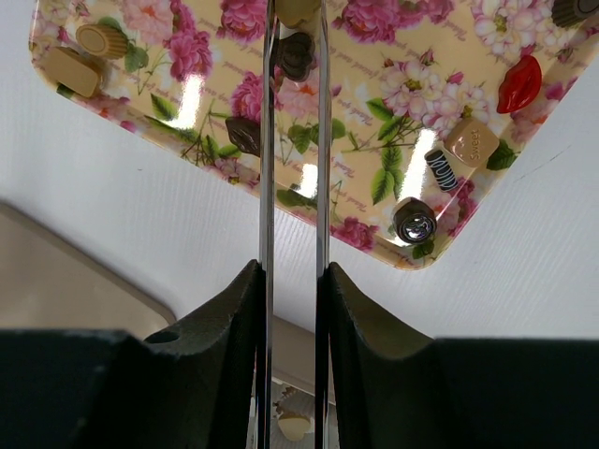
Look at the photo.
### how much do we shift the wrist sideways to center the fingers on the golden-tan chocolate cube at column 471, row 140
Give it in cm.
right 10.6 cm

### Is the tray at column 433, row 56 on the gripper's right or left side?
right

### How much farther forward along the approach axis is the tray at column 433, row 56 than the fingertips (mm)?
roughly 131 mm

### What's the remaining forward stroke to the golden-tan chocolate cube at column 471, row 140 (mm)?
roughly 99 mm

